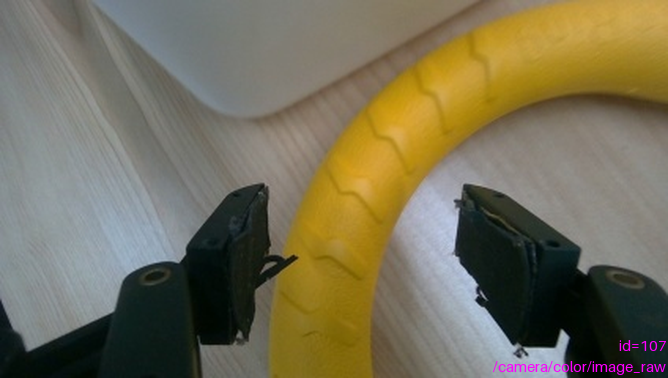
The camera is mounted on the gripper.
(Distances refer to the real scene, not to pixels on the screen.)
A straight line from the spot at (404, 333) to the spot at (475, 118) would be 10 cm long.
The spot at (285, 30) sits 14 cm from the camera.
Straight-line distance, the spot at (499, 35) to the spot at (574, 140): 7 cm.
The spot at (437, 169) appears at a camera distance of 16 cm.
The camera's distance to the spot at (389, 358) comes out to 15 cm.
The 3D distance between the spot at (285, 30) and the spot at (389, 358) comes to 15 cm.
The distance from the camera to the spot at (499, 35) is 13 cm.
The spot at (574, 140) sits 16 cm from the camera.
